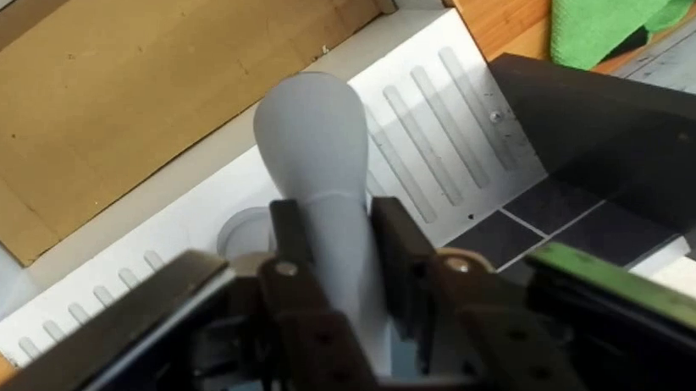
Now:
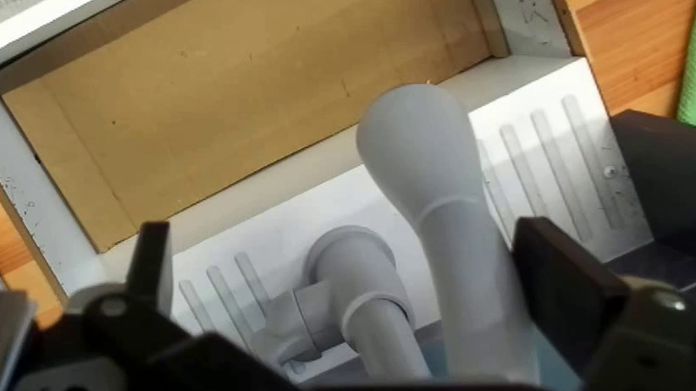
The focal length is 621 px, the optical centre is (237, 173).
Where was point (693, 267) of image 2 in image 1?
[581, 199]
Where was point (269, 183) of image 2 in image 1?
[176, 174]
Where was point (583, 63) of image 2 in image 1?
[454, 13]
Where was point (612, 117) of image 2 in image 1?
[490, 63]
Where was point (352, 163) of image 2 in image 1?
[252, 144]
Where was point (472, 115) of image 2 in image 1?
[354, 82]
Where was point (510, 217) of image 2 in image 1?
[407, 175]
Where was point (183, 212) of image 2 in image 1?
[101, 213]
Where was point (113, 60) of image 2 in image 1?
[0, 73]
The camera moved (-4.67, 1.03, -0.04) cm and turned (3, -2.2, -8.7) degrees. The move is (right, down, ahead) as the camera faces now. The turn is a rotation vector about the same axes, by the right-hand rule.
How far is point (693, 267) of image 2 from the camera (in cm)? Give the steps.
Match in image 1: (581, 199)
Lens distortion: small
Corrected for the turn = (581, 199) rotated by (-3, 2.2, 8.7) degrees = (604, 288)
Shift in x = 604 - 693 = -89 px
Pixels from centre = 604 - 237 = 367 px
Depth = (focal length * move right - pixels from centre * move ahead) / shift = (621 * (-4.67) - 367 * (-0.04)) / (-89) = (-2900.07 - (-14.68)) / (-89) = -2885.39 / (-89) = 32.4 cm
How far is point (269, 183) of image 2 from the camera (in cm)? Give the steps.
Match in image 1: (176, 174)
Lens distortion: small
Corrected for the turn = (176, 174) rotated by (-3, 2.2, 8.7) degrees = (198, 199)
Shift in x = 198 - 269 = -71 px
Pixels from centre = 198 - 237 = -39 px
Depth = (focal length * move right - pixels from centre * move ahead) / shift = (621 * (-4.67) - (-39) * (-0.04)) / (-71) = (-2900.07 - 1.56) / (-71) = -2901.63 / (-71) = 40.9 cm
